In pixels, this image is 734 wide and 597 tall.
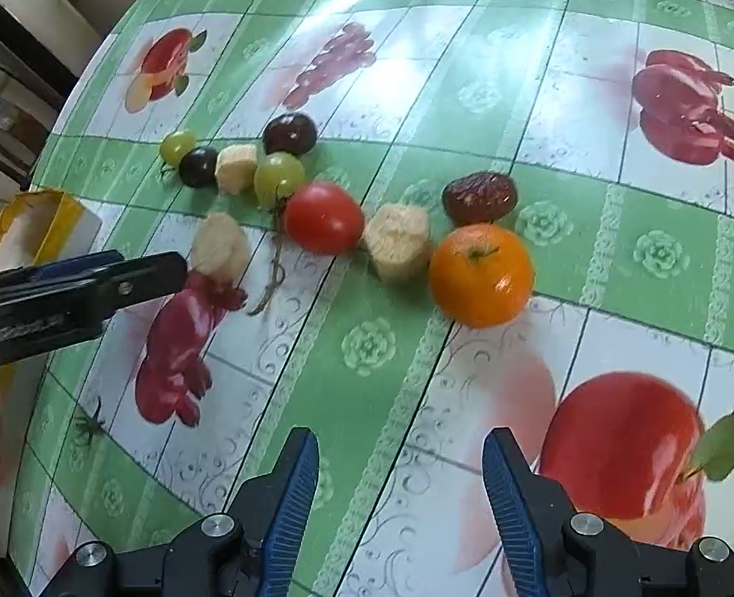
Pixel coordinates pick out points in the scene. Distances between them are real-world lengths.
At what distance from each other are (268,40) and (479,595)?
0.384m

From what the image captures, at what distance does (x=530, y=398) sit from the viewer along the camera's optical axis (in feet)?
0.466

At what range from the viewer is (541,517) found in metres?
0.075

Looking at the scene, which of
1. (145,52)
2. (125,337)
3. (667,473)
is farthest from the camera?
(145,52)

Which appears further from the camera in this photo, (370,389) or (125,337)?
(125,337)

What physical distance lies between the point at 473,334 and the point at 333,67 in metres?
0.204

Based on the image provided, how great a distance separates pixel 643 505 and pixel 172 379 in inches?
8.41

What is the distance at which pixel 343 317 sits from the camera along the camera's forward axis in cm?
18.3

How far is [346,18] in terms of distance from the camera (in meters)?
0.286

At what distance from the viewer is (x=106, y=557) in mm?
62

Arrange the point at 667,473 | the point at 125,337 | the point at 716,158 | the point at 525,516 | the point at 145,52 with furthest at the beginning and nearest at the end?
1. the point at 145,52
2. the point at 125,337
3. the point at 716,158
4. the point at 667,473
5. the point at 525,516

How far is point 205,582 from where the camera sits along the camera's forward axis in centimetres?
5.9

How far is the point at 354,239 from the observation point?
181 mm

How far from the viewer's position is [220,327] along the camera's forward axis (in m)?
0.207

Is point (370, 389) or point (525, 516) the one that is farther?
point (370, 389)

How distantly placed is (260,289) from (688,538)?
0.206 meters

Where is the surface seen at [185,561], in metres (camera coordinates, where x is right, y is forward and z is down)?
(-0.033, 0.063, 0.046)

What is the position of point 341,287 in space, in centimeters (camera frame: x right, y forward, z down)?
(-1.1, 18.9, -0.5)

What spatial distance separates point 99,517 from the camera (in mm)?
193

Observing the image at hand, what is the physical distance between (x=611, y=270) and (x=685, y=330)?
1.44 inches

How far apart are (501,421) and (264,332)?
0.110m

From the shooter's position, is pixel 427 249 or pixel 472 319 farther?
pixel 427 249

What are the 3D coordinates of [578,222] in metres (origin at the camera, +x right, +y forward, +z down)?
(0.083, 0.160, -0.031)
